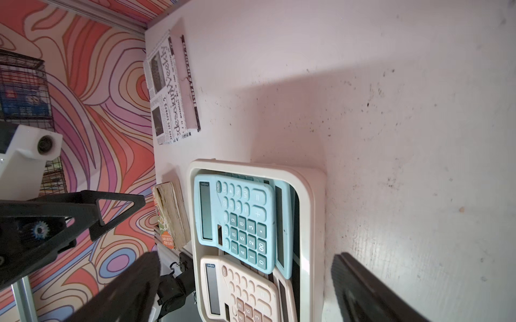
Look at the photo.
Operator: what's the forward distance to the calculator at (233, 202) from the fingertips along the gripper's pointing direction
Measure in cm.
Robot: Looks like 15 centimeters.
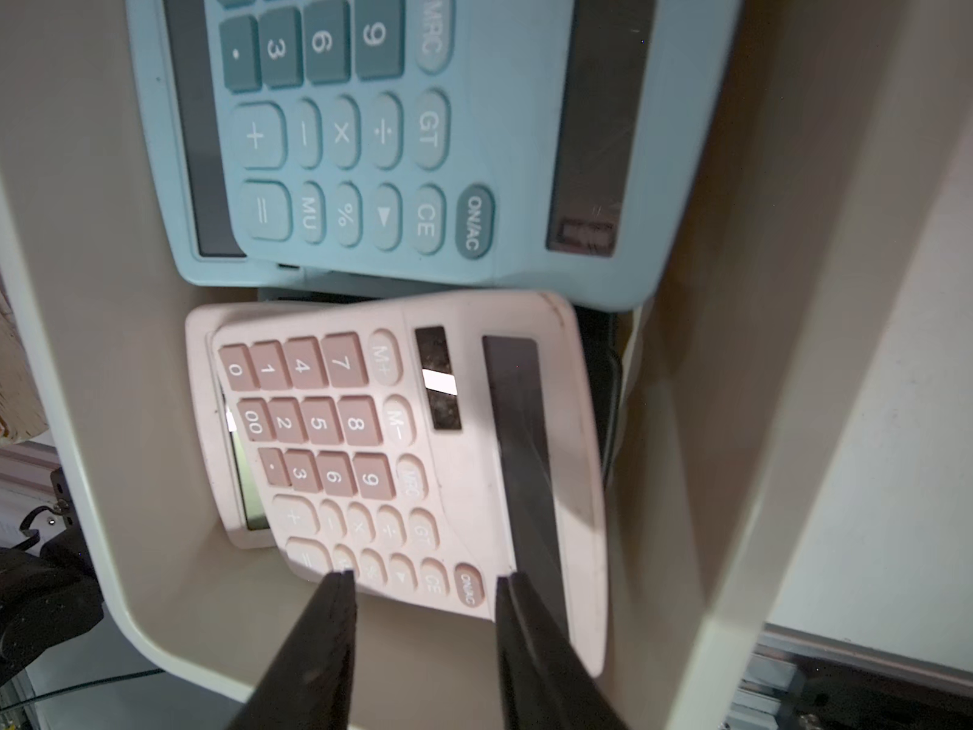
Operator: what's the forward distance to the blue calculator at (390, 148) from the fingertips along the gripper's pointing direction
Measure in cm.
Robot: Looks like 7 centimeters.
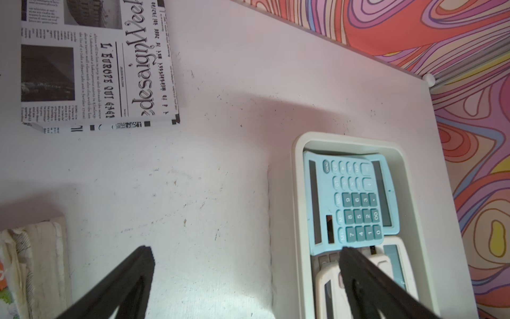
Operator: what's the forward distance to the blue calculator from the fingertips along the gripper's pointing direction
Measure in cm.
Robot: Looks like 14 centimeters.
